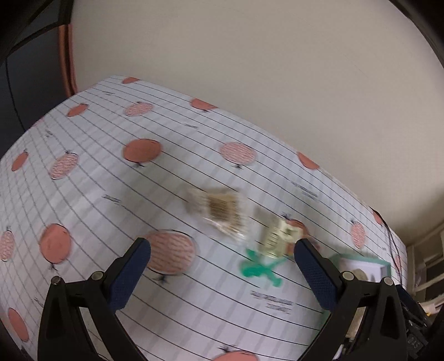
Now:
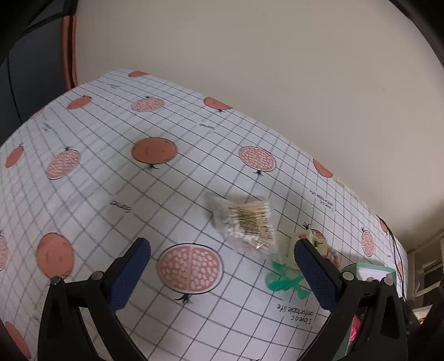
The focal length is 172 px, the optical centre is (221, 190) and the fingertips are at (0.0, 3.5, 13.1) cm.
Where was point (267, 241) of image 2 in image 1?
[237, 228]
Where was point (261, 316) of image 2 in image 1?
[235, 301]
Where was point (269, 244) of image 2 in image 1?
[239, 231]
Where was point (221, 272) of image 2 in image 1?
[194, 256]
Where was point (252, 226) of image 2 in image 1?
[222, 213]
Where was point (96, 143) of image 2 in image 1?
[92, 146]
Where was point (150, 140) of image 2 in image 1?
[139, 142]
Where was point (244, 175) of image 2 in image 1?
[222, 169]
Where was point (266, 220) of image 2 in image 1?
[238, 208]
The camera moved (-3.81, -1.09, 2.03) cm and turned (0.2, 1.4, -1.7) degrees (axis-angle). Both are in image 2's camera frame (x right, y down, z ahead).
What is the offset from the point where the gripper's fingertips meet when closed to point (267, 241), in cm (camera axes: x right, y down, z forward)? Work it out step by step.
Same point in image 1: (237, 228)
Lens distortion: too large to triangulate
Depth by eye ≈ 17.7 cm
Right of the camera ≈ 5.1 cm
Down from the camera ≈ 5.5 cm
Offset = (right, down, depth) − fingertips = (5.1, 5.5, 17.7) − (0.0, 3.5, 13.1) = (5.1, 2.0, 4.6) cm
Would closing now pinch that exact spot? no
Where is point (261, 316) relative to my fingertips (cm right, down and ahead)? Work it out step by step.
Same point in image 1: (235, 301)
Lens distortion: too large to triangulate
Depth by eye ≈ 15.4 cm
Right of the camera ≈ 4.6 cm
Down from the camera ≈ 14.4 cm
Offset = (right, down, depth) − fingertips = (4.6, 14.4, 15.4) − (0.0, 3.5, 13.1) = (4.6, 10.9, 2.3) cm
Would closing now pinch that exact spot? no
